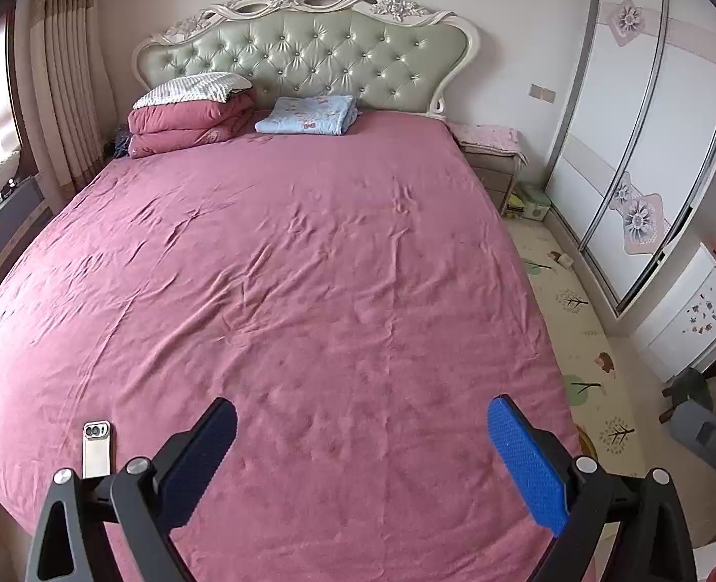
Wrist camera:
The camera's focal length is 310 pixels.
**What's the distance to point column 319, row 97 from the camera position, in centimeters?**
approx. 152.9 cm

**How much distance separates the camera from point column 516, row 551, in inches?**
approx. 11.7 in

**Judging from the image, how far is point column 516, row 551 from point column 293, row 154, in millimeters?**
approx. 1358 mm

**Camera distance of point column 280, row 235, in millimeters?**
approx. 772 mm

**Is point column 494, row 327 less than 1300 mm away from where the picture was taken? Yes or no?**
yes

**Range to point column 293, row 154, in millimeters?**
approx. 1153 mm

